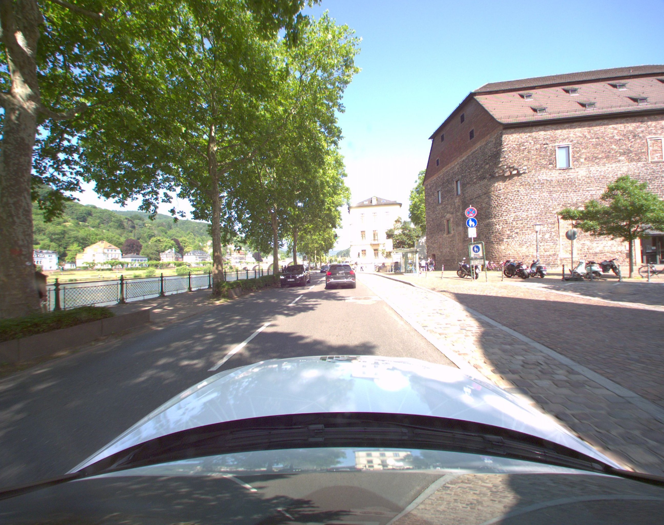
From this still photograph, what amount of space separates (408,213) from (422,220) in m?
5.61

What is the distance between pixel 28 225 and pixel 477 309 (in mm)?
10860

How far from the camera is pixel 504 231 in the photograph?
25078 millimetres

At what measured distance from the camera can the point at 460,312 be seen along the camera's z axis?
6746mm

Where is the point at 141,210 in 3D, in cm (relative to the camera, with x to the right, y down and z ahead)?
(-1232, -314, 1570)

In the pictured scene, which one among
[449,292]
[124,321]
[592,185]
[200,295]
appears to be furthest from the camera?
[592,185]

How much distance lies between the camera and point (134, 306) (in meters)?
10.7

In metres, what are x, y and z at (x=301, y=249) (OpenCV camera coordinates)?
(-8.50, -2.89, 60.61)

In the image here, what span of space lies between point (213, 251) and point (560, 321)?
46.5 ft

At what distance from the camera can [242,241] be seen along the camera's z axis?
28.6 meters

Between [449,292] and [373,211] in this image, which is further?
[373,211]

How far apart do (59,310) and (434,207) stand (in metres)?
40.1

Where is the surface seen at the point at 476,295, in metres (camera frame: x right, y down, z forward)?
(5.16, 1.25, 9.18)

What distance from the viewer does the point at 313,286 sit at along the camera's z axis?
55.9 feet

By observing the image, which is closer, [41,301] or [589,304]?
[41,301]

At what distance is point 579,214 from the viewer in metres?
16.0

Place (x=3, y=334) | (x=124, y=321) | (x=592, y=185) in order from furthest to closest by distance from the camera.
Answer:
(x=592, y=185), (x=124, y=321), (x=3, y=334)

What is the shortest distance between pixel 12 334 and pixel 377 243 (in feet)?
169

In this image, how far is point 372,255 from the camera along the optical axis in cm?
5467

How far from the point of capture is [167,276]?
46.5 ft

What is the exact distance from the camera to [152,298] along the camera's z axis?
1335 cm

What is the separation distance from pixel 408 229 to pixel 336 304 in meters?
22.4
